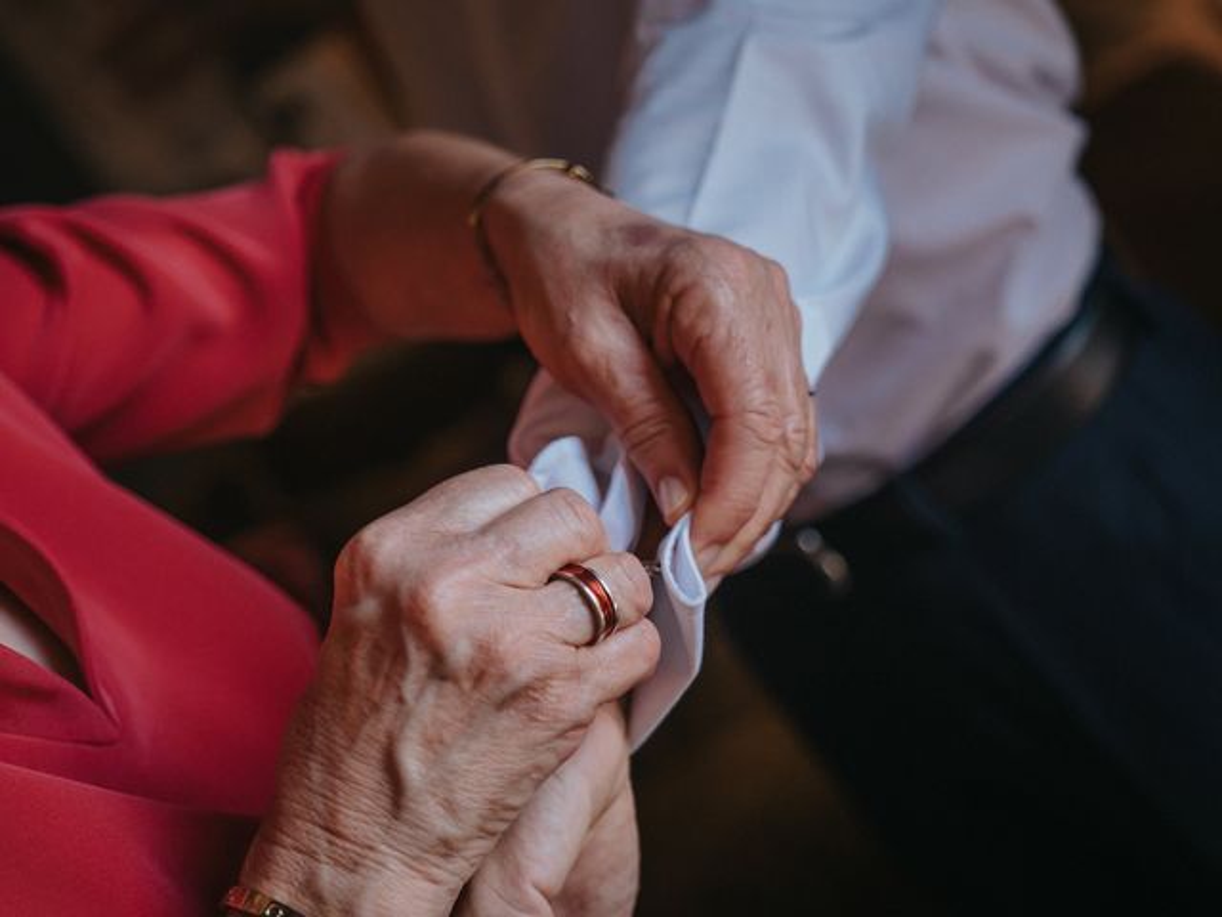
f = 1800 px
Please estimate the real-world length of the ring on finger at column 590, row 598, taking its longest visible dimension. (Unit: centimeters) Roughly is fine. Tell me briefly.
=> 2 centimeters.
Report the point-to-point distance between the gold bracelet at column 499, row 180 and the ring on finger at column 590, row 598. (Unit: centimeters) Roughly is fine. Answer in a sentence.
=> The distance is about 16 centimeters.
Ranking the gold bracelet at column 499, row 180 and the black leather belt by distance from the camera, which comes out farther? Answer in a sentence.
=> It would be the black leather belt.
